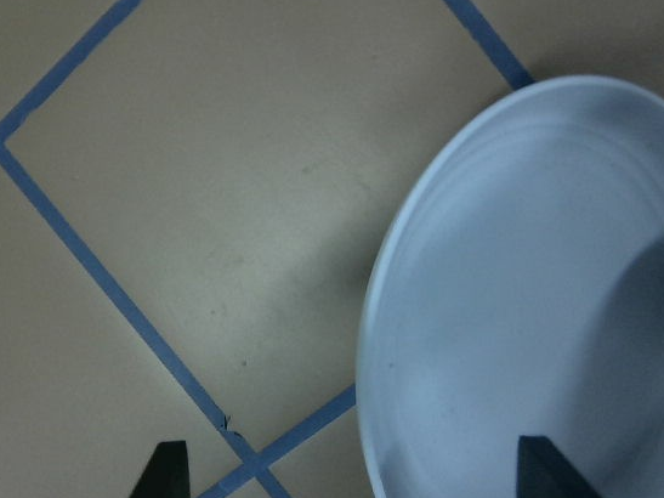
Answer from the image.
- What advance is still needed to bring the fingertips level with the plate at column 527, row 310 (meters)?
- 0.111 meters.
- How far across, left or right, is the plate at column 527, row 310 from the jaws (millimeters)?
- Right by 92 millimeters.
